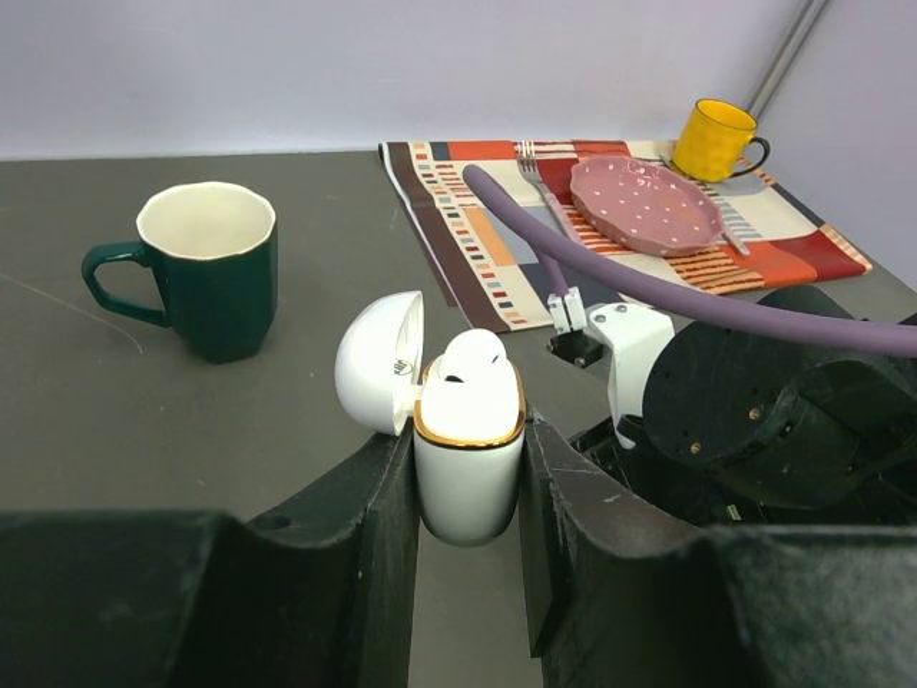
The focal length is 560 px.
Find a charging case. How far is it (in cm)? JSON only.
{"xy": [469, 423], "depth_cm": 10.7}
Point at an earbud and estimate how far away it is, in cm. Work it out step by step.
Position in the image: (476, 354)
Endpoints: (443, 355), (506, 355)
Span in pixels = 506 − 443 = 63 px
Physical span ≈ 1.5 cm
Distance from the camera = focal length × physical span / span in pixels = 560 × 1.5 / 63 = 13.3 cm
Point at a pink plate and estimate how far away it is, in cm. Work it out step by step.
Position in the image: (648, 208)
Endpoints: (570, 187), (723, 228)
Span in pixels = √((723 − 570)² + (228 − 187)²) = 158 px
Physical span ≈ 19.4 cm
Distance from the camera = focal length × physical span / span in pixels = 560 × 19.4 / 158 = 68.8 cm
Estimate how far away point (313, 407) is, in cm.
41.3
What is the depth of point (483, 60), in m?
0.687
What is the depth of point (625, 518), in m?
0.077
